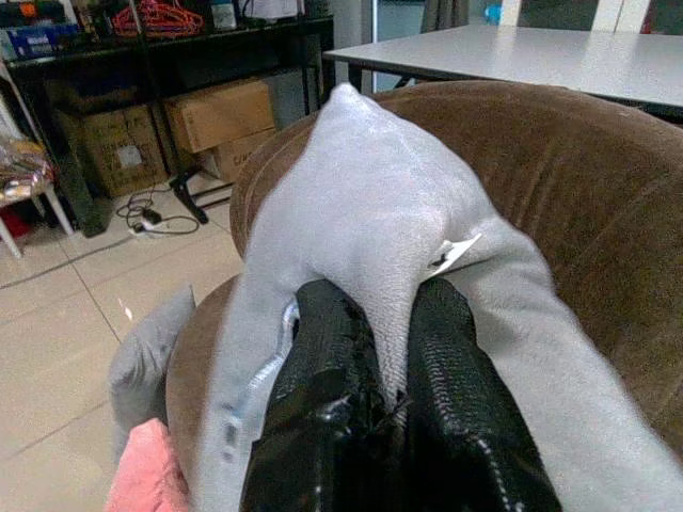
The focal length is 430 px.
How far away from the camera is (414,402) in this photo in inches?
2.48

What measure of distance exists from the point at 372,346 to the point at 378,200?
0.041m

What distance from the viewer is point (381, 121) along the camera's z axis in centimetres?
17.2

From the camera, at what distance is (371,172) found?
122 millimetres

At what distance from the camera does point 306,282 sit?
96 mm

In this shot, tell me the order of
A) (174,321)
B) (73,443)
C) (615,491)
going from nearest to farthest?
(615,491)
(174,321)
(73,443)

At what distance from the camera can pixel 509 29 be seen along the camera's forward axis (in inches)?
52.18

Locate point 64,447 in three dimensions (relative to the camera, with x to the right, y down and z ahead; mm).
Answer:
(-671, 468, 1040)

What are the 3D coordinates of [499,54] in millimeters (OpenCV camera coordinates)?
(371, -469, 1022)

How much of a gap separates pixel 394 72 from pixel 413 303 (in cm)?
104.6

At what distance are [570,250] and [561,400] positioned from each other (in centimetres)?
56.1

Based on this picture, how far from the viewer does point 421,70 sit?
95.7 cm

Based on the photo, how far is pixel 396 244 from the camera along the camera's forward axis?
7.9cm

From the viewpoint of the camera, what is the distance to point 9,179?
1.605 metres

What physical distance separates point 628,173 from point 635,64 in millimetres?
477

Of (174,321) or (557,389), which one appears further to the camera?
(174,321)

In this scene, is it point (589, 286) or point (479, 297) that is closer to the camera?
point (479, 297)

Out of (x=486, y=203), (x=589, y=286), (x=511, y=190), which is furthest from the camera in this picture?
(x=511, y=190)

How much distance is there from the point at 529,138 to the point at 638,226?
224mm

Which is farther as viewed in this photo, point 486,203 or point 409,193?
point 486,203

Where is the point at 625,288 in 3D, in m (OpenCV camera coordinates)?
(0.331, 0.042, 0.507)

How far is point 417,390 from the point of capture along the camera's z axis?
0.063 meters
